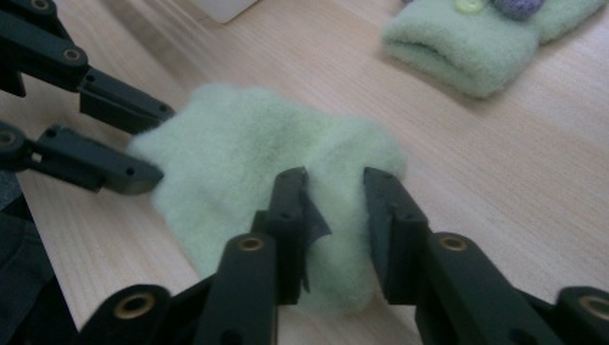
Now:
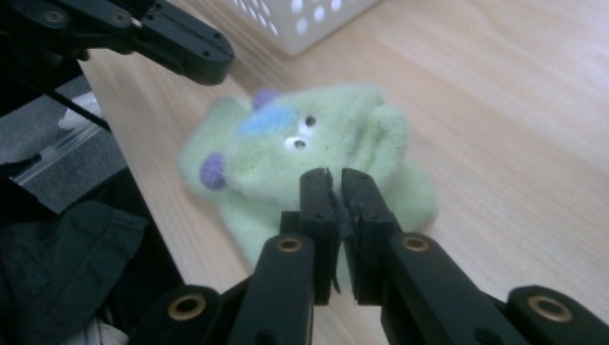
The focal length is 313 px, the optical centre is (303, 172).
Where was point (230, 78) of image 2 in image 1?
[146, 53]
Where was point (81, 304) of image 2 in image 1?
out of view
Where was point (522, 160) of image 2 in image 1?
[505, 142]
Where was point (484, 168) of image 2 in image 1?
[459, 156]
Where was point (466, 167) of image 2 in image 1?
[435, 155]
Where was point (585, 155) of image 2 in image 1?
[582, 133]
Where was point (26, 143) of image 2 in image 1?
out of view
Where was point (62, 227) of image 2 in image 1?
out of view
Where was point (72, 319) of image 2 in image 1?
out of view
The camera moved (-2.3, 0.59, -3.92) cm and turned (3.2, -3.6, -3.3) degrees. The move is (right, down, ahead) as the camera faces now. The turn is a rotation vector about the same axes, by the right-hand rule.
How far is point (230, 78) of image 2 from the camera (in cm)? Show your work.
In image 1: (146, 53)
Lens distortion: small
With the camera's turn undone = (146, 53) rotated by (-3.2, 3.6, 3.3) degrees = (179, 68)
Disparity in x = 179 - 230 = -51 px
Pixels from centre = 179 - 303 = -124 px
Depth = (focal length × move right - pixels from centre × move ahead) / disparity = (313 × (-2.3) - (-124) × (-3.92)) / (-51) = (-719.9 - 486.08) / (-51) = -1205.98 / (-51) = 23.6 cm
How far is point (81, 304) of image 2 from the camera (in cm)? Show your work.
In image 1: out of view, so can't triangulate
Estimated depth ≈ 24.3 cm
